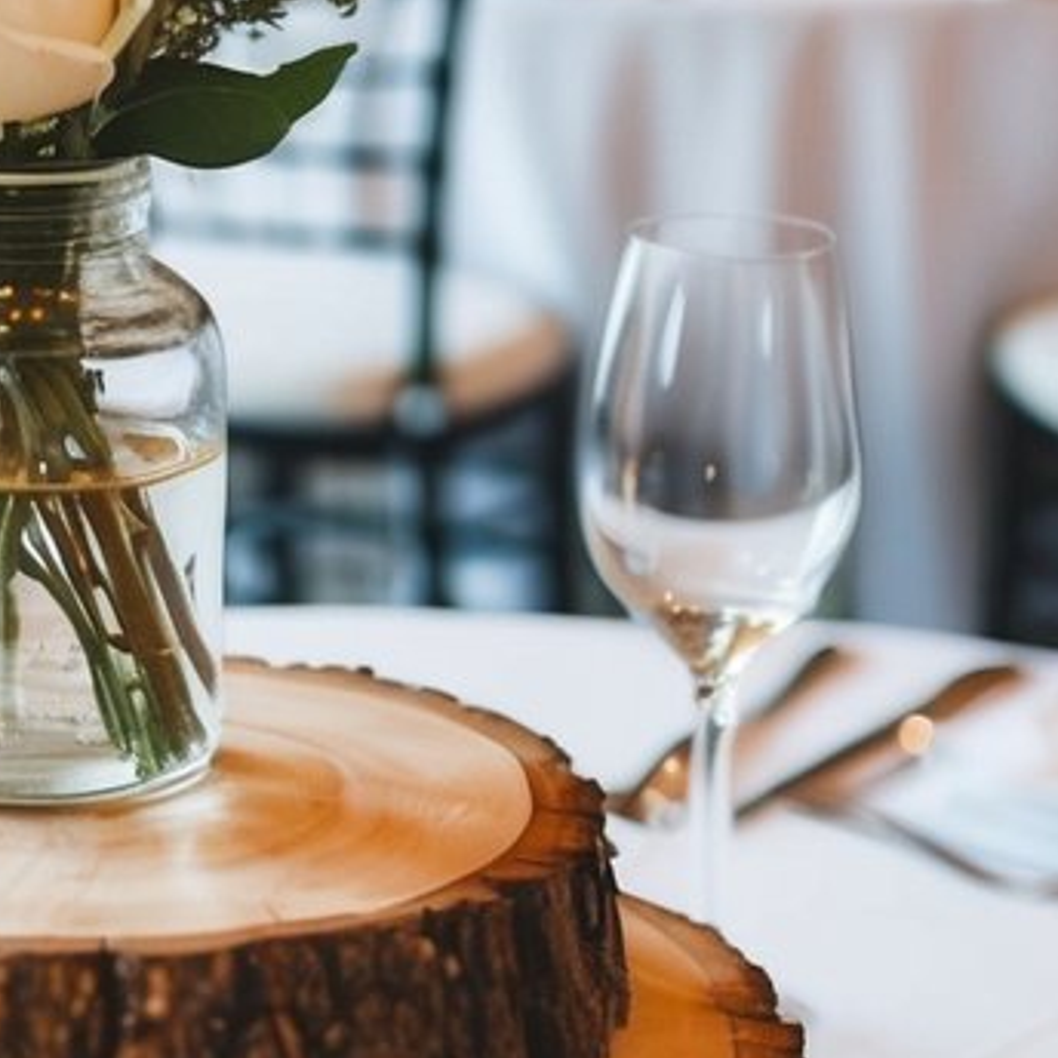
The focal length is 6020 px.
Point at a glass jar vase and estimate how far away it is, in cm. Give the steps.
Position in the image: (13, 496)
Edges: (1, 173), (29, 804)
Apparent size = sqrt((29 - 1)^2 + (804 - 173)^2) = 632 px
Physical size: about 13.9 cm
Depth = focal length * physical size / apparent size = 6020 * 13.9 / 632 = 132.4 cm
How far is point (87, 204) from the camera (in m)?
1.306
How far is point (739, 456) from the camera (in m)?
1.479
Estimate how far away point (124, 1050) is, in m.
1.212
